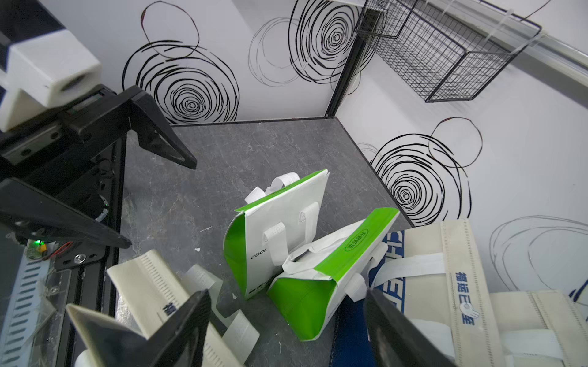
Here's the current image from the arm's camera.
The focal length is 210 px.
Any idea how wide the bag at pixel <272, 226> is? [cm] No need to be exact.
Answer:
About 10cm, judging by the image.
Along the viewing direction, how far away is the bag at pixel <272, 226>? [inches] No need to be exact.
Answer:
About 9in.
